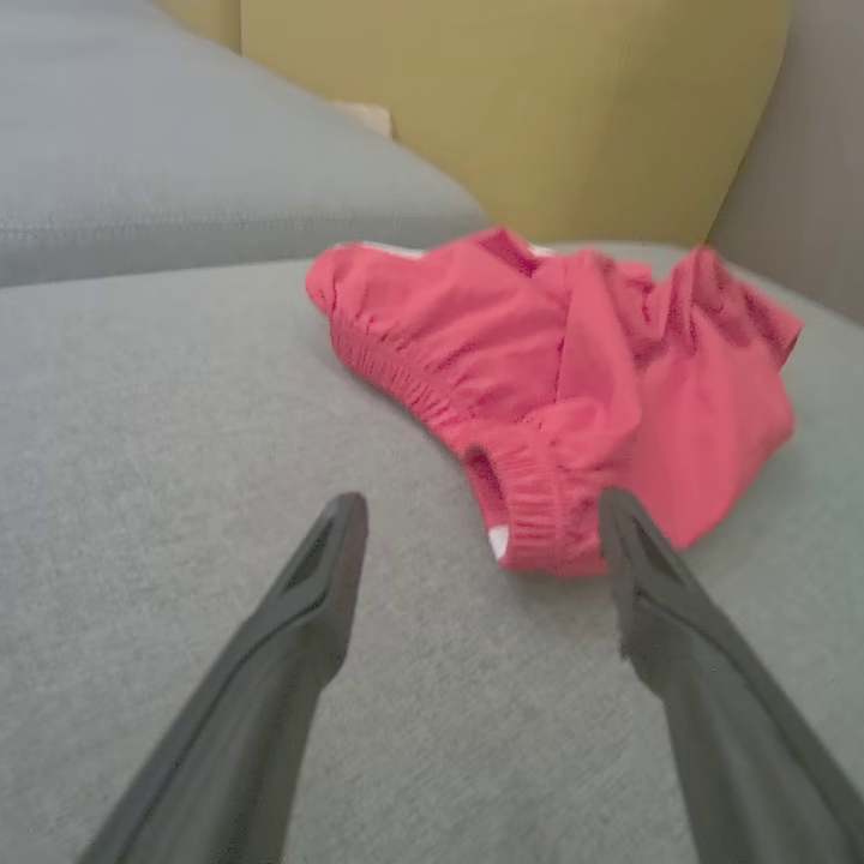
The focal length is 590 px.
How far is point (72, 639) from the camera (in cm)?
14.5
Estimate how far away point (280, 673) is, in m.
0.07
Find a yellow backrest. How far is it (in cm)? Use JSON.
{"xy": [582, 103], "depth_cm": 62.8}
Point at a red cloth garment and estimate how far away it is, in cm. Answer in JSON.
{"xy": [582, 373], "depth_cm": 21.6}
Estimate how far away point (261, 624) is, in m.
0.08
